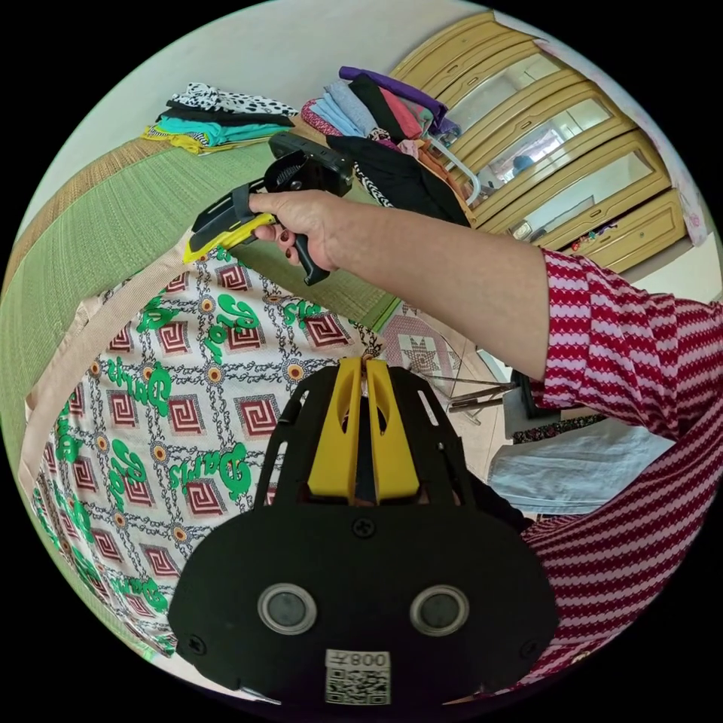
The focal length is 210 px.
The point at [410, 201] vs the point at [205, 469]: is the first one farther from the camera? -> yes
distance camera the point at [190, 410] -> 21.1cm
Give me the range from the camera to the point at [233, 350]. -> 25.4cm
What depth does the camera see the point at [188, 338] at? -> 22.6cm
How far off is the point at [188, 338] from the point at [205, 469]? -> 17.5cm
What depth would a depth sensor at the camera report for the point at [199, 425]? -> 21.4cm
